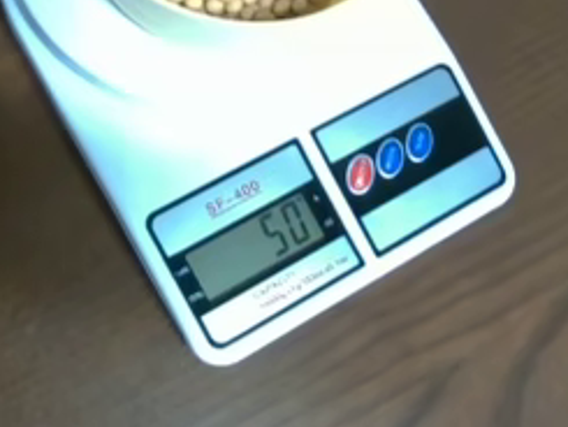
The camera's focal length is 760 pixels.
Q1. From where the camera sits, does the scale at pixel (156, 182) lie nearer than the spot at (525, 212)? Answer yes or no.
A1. yes

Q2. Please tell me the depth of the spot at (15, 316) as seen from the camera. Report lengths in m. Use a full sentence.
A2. From the lens, the spot at (15, 316) is about 0.269 m away.

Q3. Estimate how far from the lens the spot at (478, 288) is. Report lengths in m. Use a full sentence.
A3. From the viewpoint of this photo, the spot at (478, 288) is 0.319 m away.

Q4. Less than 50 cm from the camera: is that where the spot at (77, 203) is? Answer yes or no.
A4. yes

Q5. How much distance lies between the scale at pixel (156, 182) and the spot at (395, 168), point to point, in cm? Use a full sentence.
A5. The straight-line distance between the scale at pixel (156, 182) and the spot at (395, 168) is 9.4 cm.

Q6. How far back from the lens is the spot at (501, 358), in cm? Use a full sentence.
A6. The distance between the lens and the spot at (501, 358) is 31.3 cm.

